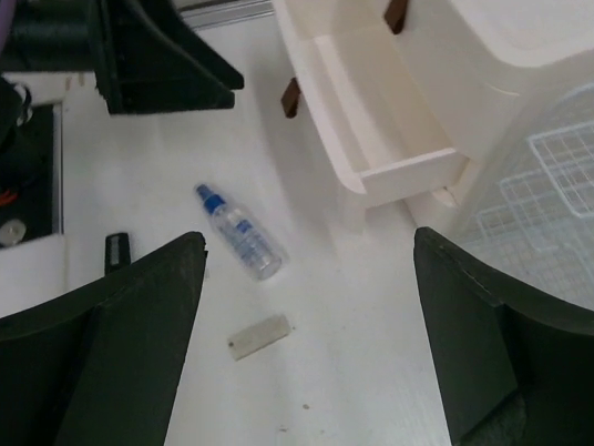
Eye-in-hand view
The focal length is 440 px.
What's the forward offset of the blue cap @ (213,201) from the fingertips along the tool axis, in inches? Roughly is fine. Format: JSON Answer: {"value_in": 8}
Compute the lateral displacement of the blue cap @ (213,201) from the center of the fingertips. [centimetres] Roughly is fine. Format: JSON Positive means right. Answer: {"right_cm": -11}
